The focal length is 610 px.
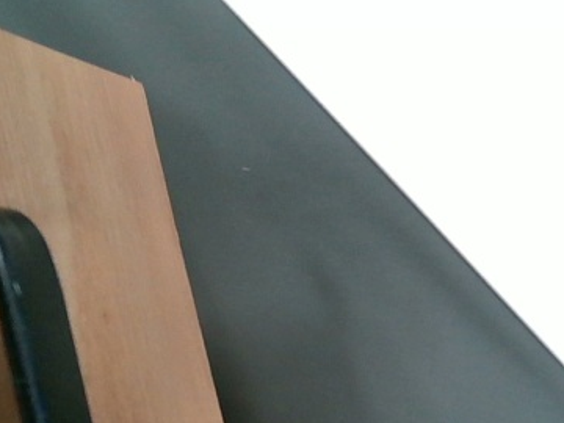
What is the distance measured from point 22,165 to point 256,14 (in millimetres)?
252

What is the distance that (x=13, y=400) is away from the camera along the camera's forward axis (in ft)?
0.499

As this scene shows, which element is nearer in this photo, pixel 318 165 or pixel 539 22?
pixel 539 22

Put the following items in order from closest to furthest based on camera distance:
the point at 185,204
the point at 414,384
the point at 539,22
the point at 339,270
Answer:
the point at 539,22 → the point at 414,384 → the point at 339,270 → the point at 185,204

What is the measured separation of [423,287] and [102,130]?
8.29 inches

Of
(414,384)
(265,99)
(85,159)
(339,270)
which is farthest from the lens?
(265,99)

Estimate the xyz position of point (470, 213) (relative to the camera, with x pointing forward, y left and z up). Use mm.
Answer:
(343, -108, -2)

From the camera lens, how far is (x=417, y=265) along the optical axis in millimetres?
358

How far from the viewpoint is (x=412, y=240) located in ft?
1.181

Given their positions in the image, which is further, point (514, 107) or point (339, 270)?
point (339, 270)

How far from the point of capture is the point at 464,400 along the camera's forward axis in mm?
343

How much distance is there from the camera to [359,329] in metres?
0.374

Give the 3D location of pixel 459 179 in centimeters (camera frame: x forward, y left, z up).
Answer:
(34.6, -10.2, 1.8)

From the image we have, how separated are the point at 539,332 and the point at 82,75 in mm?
263

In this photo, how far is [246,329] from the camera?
410mm

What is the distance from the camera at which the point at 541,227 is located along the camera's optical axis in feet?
1.068

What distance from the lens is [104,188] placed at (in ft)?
0.721

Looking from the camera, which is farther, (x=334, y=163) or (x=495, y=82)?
(x=334, y=163)

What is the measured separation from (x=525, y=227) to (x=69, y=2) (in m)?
0.377

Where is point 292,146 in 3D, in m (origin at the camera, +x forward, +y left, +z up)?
(0.397, -0.007, 0.041)

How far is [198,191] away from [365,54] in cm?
14.8

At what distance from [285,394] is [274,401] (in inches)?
0.42

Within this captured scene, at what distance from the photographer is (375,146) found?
0.370m
